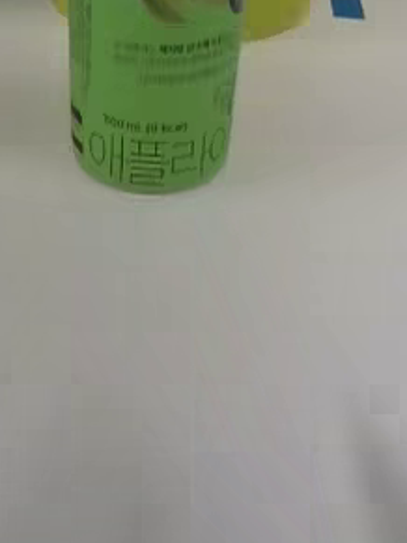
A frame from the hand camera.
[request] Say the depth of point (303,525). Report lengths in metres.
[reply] 0.186 m
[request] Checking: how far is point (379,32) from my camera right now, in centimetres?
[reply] 40.6 cm
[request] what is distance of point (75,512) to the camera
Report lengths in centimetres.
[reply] 18.2 cm
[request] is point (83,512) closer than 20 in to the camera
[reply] yep
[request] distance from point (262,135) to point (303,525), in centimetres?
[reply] 17.3 cm
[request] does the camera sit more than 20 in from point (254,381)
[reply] nope
